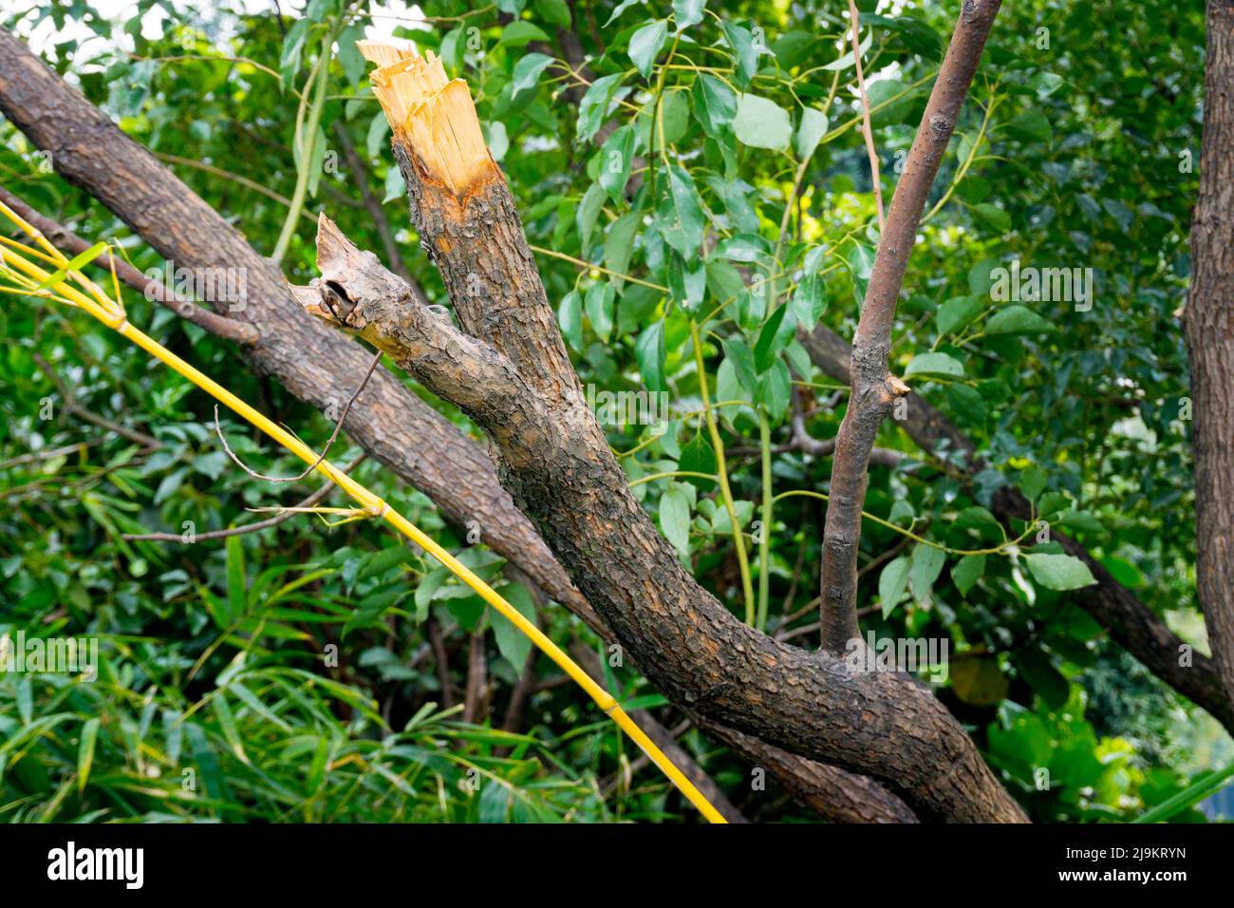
Prompt: How far does the green leaf located at (680, 213) lie from the point of view of this shot? Tell me briefly.
Response: Close to 45.0 inches.

Prompt: Find the distance between the surface at (499, 259) and the camera. Tell me briefly.
Response: Roughly 36.6 inches from the viewpoint.

Prompt: Compare the surface at (577, 483) with the surface at (902, 752): which one is closer to the camera? Tell me briefly.
Response: The surface at (577, 483) is closer.

Prompt: depth from camera for the surface at (737, 651)
Tell me briefly.
Response: The surface at (737, 651) sits about 42.5 inches away.

